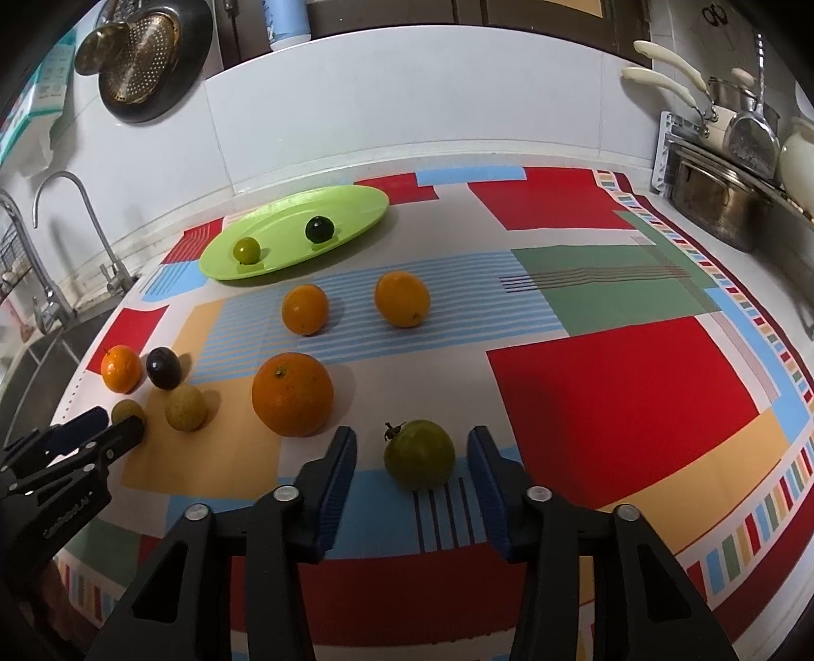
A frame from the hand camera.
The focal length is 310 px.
Q1. how wide the green fruit at (x=419, y=453) is? I need it in metres. Just the number.
A1. 0.027

Q2. depth from camera for the yellow-green fruit at (x=184, y=409)
I need it in metres. Just the number.
A2. 0.138

Q3. Give me the range from the camera to the green plate at (x=354, y=210). I need it in metres. Just the number.
A3. 0.320

Q4. Ranking the green fruit at (x=419, y=453) and the dark fruit at (x=162, y=361) by distance from the camera, which comes out farther?
A4. dark fruit

